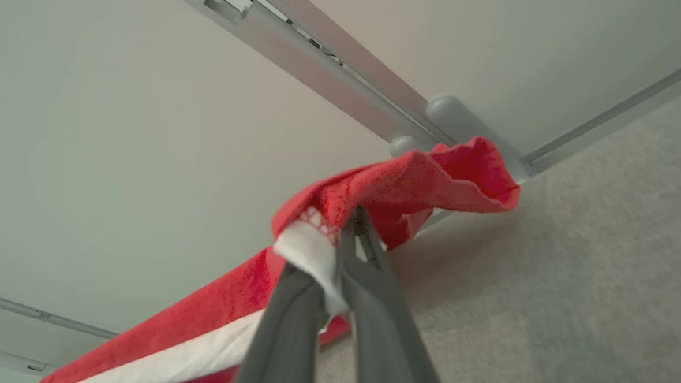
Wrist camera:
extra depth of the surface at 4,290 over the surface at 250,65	359mm
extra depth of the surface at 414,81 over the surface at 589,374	276mm
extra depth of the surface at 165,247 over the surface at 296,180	124mm
